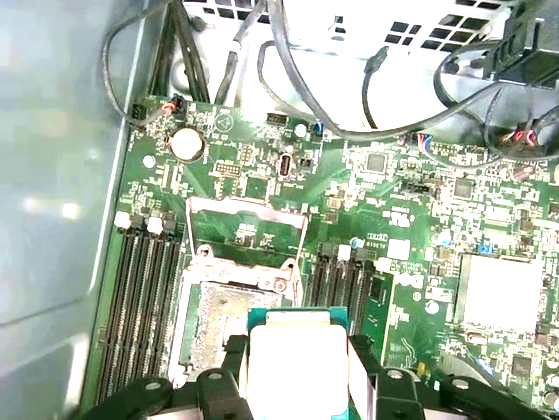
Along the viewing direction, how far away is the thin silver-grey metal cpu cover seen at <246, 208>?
22.2 cm
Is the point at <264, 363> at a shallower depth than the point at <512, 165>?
yes
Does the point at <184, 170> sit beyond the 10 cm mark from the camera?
yes
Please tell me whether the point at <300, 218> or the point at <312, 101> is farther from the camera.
the point at <300, 218>
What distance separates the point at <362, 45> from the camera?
14.9 cm
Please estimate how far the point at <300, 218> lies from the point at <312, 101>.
7.3 cm
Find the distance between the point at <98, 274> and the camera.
21.8 cm
